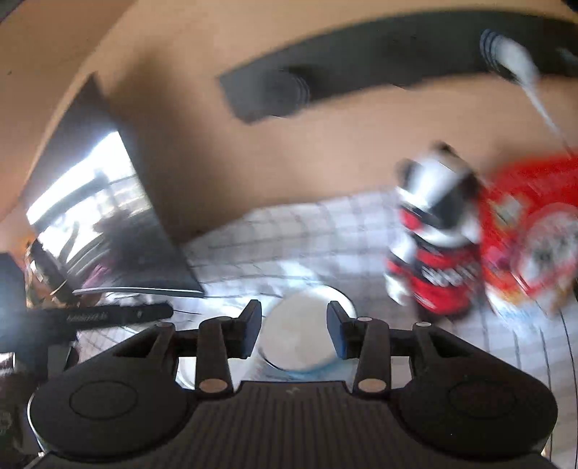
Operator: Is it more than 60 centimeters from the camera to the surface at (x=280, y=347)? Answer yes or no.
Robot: no
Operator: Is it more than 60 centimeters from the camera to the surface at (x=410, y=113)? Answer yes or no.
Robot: no
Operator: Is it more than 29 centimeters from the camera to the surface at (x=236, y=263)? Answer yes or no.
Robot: yes
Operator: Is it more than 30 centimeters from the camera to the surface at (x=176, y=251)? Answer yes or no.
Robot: yes
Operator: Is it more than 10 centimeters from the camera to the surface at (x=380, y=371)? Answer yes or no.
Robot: no
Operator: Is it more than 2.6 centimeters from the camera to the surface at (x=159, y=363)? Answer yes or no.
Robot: yes
